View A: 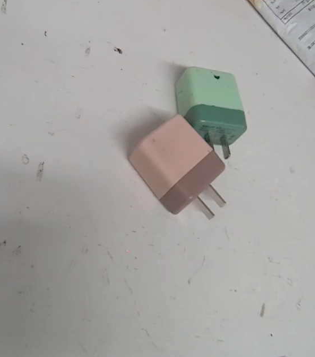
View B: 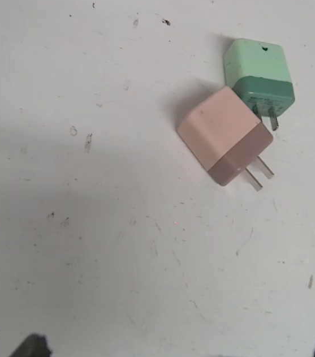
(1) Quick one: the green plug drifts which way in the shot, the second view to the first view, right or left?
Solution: left
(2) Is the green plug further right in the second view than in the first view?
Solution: yes
